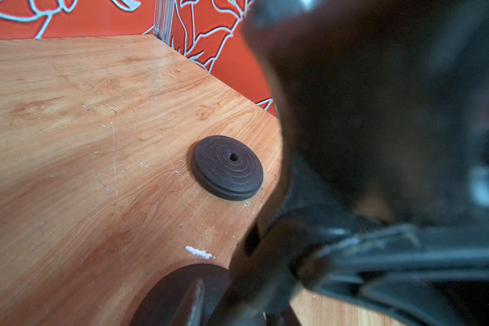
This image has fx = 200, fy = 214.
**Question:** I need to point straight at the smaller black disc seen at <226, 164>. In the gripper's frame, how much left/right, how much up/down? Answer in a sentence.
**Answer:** To center the smaller black disc seen at <226, 164> on the tool axis, the gripper moves 8 millimeters left and 27 millimeters down.

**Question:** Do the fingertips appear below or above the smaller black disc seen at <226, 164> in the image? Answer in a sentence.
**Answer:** The fingertips appear below the smaller black disc seen at <226, 164> in the image.

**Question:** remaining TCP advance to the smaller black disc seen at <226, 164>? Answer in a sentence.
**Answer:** The gripper's remaining advance to be level with the smaller black disc seen at <226, 164> is 190 millimeters.

